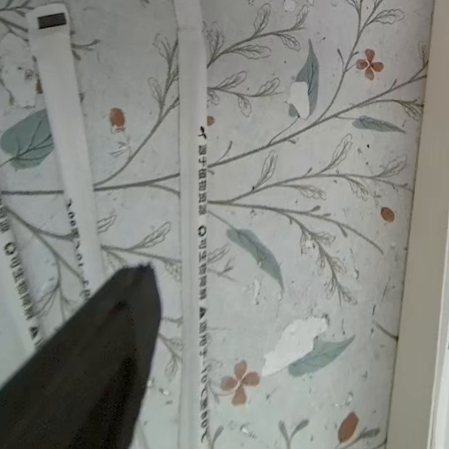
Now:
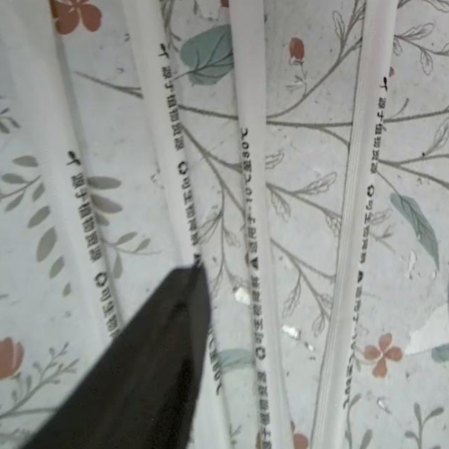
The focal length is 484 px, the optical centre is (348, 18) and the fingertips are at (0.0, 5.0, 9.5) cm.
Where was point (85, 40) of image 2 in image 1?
out of view
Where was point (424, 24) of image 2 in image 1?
[237, 73]
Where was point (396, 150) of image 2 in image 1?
[226, 189]
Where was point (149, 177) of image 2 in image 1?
out of view
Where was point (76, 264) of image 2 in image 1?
out of view
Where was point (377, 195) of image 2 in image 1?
[211, 233]
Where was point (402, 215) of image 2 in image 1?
[241, 247]
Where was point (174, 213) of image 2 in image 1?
[5, 293]
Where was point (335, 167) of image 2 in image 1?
[169, 217]
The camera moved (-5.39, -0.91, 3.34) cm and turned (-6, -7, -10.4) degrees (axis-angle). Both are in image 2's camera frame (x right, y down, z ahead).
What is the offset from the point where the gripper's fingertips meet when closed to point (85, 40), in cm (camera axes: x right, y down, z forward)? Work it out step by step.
Same point in image 1: out of view, so can't triangulate
Estimated depth ≈ 15.5 cm
Right of the camera = (x - centre x) × depth / focal length = (85 - 348) × 15.5 / 484 = -8.4 cm
Down from the camera = (y - centre y) × depth / focal length = (40 - 18) × 15.5 / 484 = 0.7 cm
From the fingertips = (right, down, depth) - fingertips = (-8.4, 0.7, 15.5) - (0.0, 5.0, 9.5) = (-8.4, -4.3, 6.0) cm
Between the fingers? no
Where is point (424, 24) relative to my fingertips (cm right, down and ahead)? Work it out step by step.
Same point in image 1: (237, 73)
Lens distortion: small
Without the rotation = (237, 73) rotated by (6, 7, 10.4) degrees = (295, 7)
Parallax in x = 295 - 424 = -129 px
Pixels from centre = 295 - 348 = -53 px
Depth = (focal length × move right - pixels from centre × move ahead) / parallax = (484 × (-5.39) - (-53) × 3.34) / (-129) = (-2608.76 - (-177.02)) / (-129) = -2431.74 / (-129) = 18.9 cm
Right of the camera = (x - centre x) × depth / focal length = (424 - 348) × 18.9 / 484 = 3.0 cm
Down from the camera = (y - centre y) × depth / focal length = (24 - 18) × 18.9 / 484 = 0.2 cm
From the fingertips = (right, down, depth) - fingertips = (3.0, 0.2, 18.9) - (0.0, 5.0, 9.5) = (3.0, -4.8, 9.4) cm
Between the fingers? no
